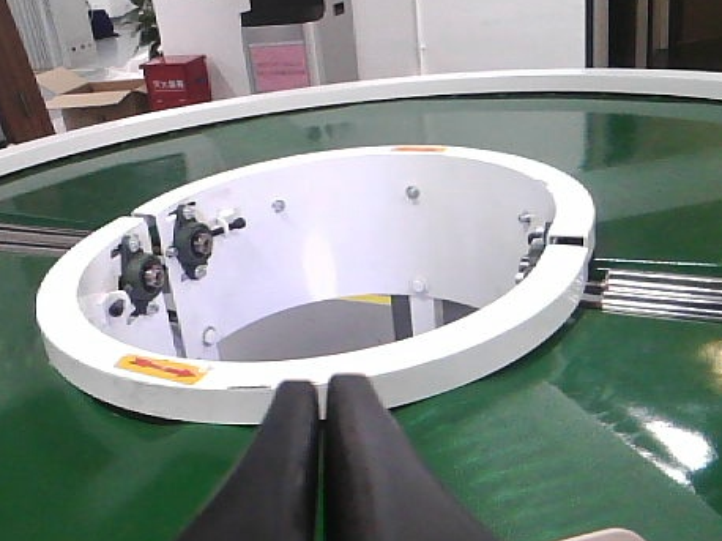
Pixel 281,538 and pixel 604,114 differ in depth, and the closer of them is pixel 281,538.
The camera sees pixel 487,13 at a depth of 3594 mm.
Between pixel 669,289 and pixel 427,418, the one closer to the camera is pixel 427,418.
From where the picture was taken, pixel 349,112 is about 1551 mm away.
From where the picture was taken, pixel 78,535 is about 512 mm away.
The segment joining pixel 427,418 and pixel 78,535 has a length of 254 mm.
